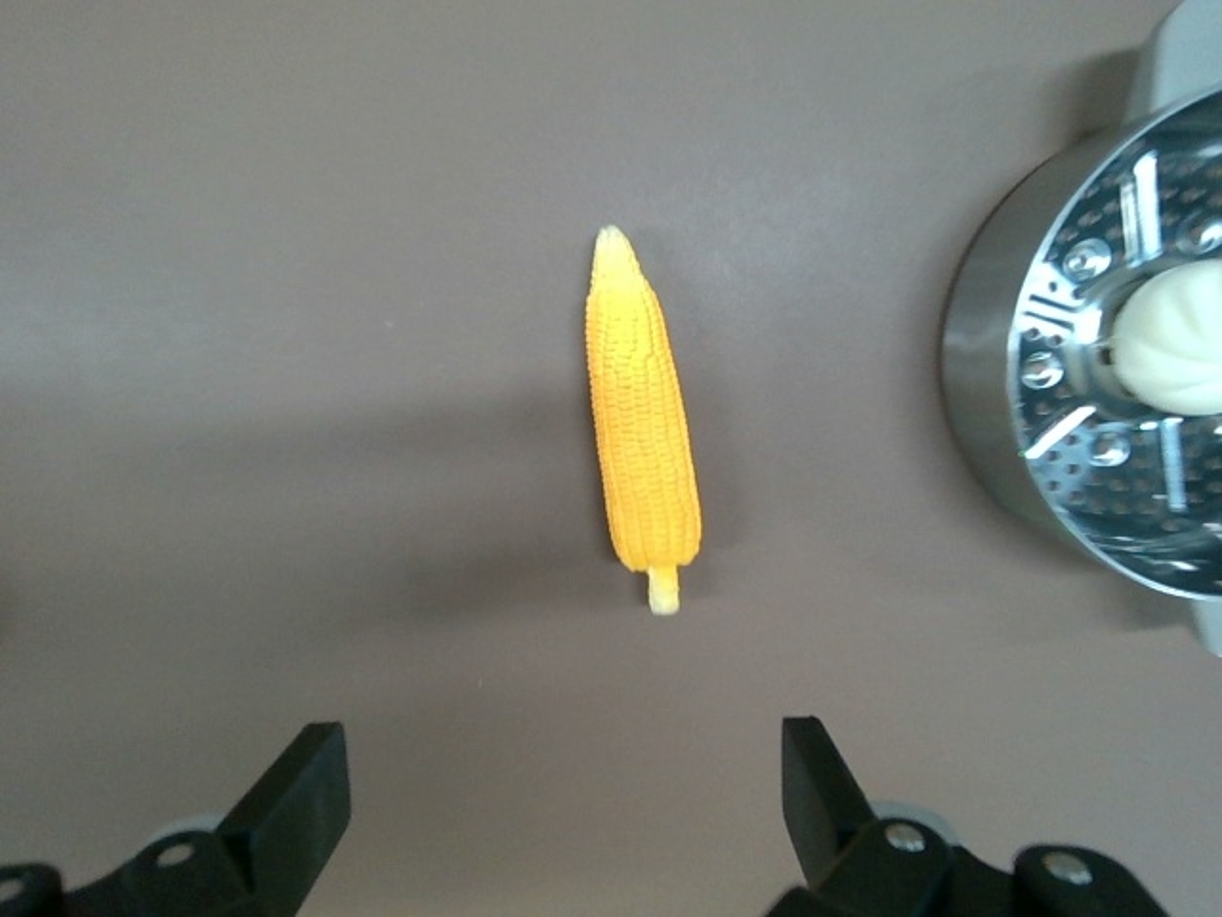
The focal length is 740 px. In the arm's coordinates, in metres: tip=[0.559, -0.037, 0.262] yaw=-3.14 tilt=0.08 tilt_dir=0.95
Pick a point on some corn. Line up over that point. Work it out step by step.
Corn: pixel (652, 495)
Going straight down, the gripper lands at: (610, 499)
Gap right in the image ≈ 0.021 m
Gap up in the image ≈ 0.003 m
Image right, in the arm's axes = (cos(yaw), sin(yaw)) = (cos(-3.14), sin(-3.14)) = (-1.000, -0.002)
Image up, in the arm's axes = (-sin(yaw), cos(yaw)) = (0.002, -1.000)
Move = gap right * image right + gap up * image up = 0.021 * (-1.000, -0.002) + 0.003 * (0.002, -1.000) = (-0.021, -0.003) m
Target = tip + move = (0.559, -0.037) + (-0.021, -0.003) = (0.538, -0.040) m
Length of the move = sqrt((-0.021)^2 + (-0.003)^2) = 0.021 m
Lined up already (within 0.02 m)? 0.021 >= 0.02, so no
